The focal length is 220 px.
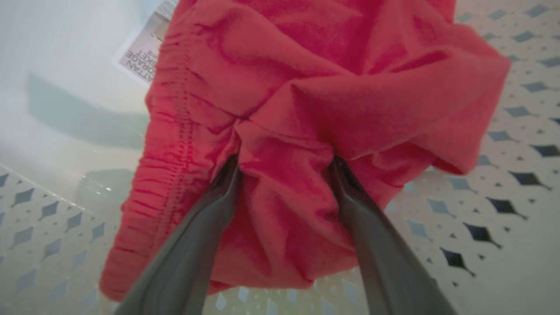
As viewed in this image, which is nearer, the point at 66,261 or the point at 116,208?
the point at 66,261

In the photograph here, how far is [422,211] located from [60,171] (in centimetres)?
18.8

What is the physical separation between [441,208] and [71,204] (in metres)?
0.19

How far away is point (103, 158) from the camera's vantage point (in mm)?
122

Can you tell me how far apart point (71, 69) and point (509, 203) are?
21.4cm

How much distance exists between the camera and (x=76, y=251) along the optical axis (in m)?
0.10

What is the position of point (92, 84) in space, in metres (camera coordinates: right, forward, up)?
(-0.103, 0.112, 0.036)

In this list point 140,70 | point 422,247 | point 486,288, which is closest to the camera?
point 486,288

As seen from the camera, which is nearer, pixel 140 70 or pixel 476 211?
pixel 476 211

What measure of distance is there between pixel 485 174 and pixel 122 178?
0.19m

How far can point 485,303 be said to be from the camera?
7.3 centimetres

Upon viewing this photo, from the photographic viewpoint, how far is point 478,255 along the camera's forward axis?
8.2cm

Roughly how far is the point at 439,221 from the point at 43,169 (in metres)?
0.20

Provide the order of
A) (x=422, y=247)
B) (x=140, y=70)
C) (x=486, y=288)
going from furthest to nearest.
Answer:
(x=140, y=70)
(x=422, y=247)
(x=486, y=288)

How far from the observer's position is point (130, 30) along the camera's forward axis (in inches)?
4.34

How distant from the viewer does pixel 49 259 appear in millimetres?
87

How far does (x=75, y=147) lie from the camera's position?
114 millimetres

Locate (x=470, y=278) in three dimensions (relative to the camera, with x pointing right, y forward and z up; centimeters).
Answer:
(7.4, 8.0, -5.0)

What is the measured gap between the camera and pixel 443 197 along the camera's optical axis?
10.2 centimetres

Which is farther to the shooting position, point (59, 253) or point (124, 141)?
point (124, 141)

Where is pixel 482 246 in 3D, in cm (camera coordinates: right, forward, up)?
(8.1, 8.2, -3.9)

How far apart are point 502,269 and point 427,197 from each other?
38mm

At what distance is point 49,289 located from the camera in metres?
0.08
